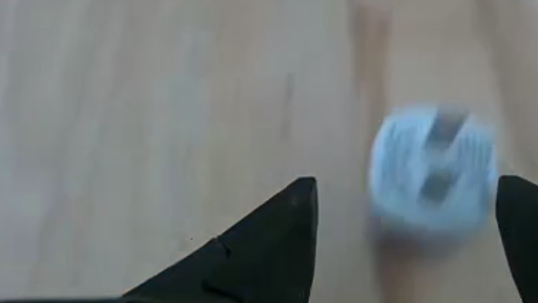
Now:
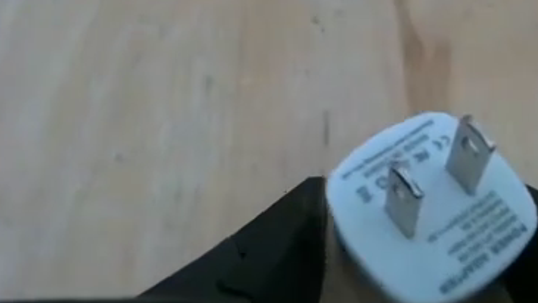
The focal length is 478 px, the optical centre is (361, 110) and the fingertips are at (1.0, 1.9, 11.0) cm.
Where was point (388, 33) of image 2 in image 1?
[340, 18]
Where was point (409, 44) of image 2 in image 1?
[357, 28]
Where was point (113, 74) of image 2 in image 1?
[109, 55]
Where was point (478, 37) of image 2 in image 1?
[412, 19]
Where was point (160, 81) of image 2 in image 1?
[150, 62]
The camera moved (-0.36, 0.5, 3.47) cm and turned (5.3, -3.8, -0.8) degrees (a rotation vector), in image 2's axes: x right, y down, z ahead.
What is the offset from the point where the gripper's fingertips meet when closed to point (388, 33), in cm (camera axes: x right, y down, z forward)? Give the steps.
In image 1: (340, 18)
Lens distortion: small
With the camera's turn undone = (340, 18) rotated by (-5.3, 3.8, 0.8) degrees = (373, 63)
Disparity in y = 63 − 33 = 30 px
Pixels from centre = 63 − 110 = -47 px
Depth = (focal length × move down − pixels from centre × move ahead) ÷ disparity = (478 × 0.5 − (-47) × 3.47) ÷ 30 = (239 − (-163.09)) ÷ 30 = 402.09 ÷ 30 = 13.4 cm
Right of the camera = (x − centre x) × depth ÷ focal length = (388 − 361) × 13.4 ÷ 478 = 0.8 cm
Down from the camera = (y − centre y) × depth ÷ focal length = (33 − 110) × 13.4 ÷ 478 = -2.2 cm
From the fingertips = (right, down, depth) − fingertips = (0.8, -2.2, 13.4) − (1.0, 1.9, 11.0) = (-0.2, -4.1, 2.4) cm
If I closed now, would that point be between the fingertips? no
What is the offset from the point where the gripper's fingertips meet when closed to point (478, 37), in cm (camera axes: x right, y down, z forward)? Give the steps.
In image 1: (412, 19)
Lens distortion: small
With the camera's turn undone = (412, 19) rotated by (-5.3, 3.8, 0.8) degrees = (444, 64)
Disparity in x = 444 − 478 = -34 px
Pixels from centre = 444 − 361 = 83 px
Depth = (focal length × move right − pixels from centre × move ahead) ÷ disparity = (478 × (-0.36) − 83 × 3.47) ÷ (-34) = (-172.08 − 288.01) ÷ (-34) = -460.09 ÷ (-34) = 13.5 cm
Right of the camera = (x − centre x) × depth ÷ focal length = (478 − 361) × 13.5 ÷ 478 = 3.3 cm
Down from the camera = (y − centre y) × depth ÷ focal length = (37 − 110) × 13.5 ÷ 478 = -2.1 cm
From the fingertips = (right, down, depth) − fingertips = (3.3, -2.1, 13.5) − (1.0, 1.9, 11.0) = (2.3, -4.0, 2.5) cm
If I closed now, would that point be between the fingertips? no
